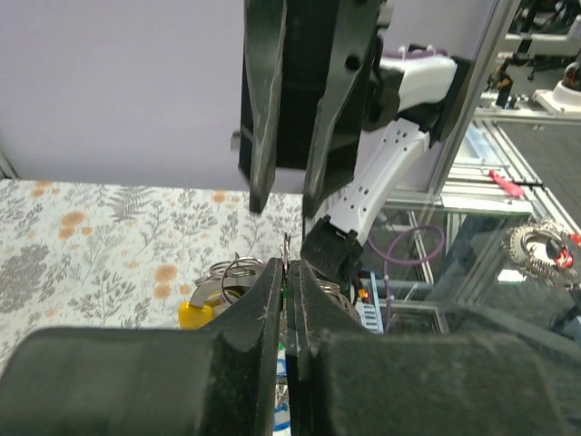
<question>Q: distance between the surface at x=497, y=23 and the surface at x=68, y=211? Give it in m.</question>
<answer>0.889 meters</answer>
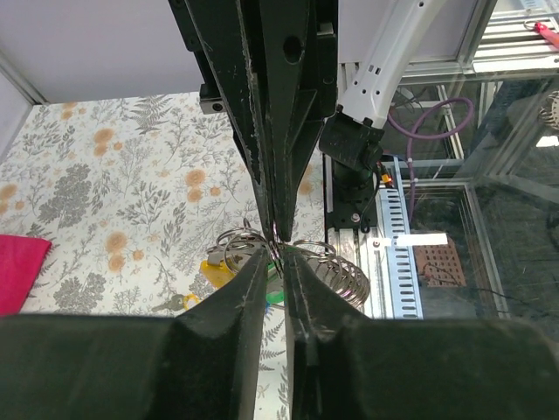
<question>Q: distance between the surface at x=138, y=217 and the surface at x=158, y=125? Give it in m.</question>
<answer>0.229 meters</answer>
